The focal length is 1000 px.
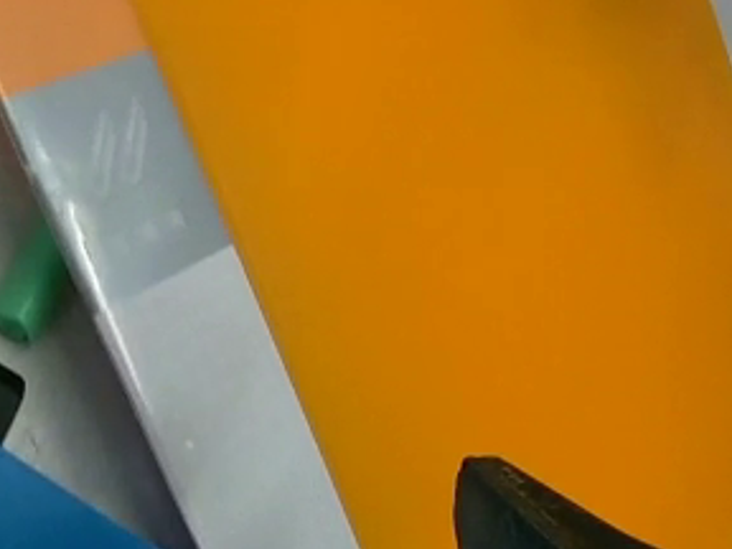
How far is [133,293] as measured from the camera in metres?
0.184

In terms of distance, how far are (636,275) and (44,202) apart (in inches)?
7.56

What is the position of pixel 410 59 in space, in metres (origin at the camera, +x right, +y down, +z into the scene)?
(0.010, -0.053, 0.256)

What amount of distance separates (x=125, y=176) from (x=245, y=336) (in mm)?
40

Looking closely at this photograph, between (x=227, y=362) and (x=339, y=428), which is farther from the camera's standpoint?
(x=339, y=428)

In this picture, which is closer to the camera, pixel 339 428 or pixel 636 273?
pixel 339 428

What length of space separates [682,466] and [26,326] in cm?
21.0

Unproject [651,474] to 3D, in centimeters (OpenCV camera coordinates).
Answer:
(8.3, 5.9, 30.2)

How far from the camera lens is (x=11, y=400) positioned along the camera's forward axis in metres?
0.179

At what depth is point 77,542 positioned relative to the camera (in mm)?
171

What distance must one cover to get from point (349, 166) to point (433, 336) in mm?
47

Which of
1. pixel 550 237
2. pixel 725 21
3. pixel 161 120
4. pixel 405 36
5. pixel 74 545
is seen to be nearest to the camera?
pixel 74 545

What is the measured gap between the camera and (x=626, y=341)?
30.1 cm

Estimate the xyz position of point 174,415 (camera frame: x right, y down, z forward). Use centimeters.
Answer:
(-3.7, 2.7, 18.7)

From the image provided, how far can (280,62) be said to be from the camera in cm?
22.7

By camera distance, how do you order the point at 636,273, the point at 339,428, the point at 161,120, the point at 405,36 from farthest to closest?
the point at 636,273 → the point at 405,36 → the point at 339,428 → the point at 161,120

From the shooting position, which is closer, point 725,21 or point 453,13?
point 453,13

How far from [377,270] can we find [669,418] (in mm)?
122

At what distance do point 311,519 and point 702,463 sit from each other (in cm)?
16.1

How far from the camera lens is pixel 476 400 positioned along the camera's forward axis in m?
0.256

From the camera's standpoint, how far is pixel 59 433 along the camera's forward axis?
0.639 feet

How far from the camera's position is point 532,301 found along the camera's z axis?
276 mm

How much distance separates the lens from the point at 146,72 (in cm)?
19.2
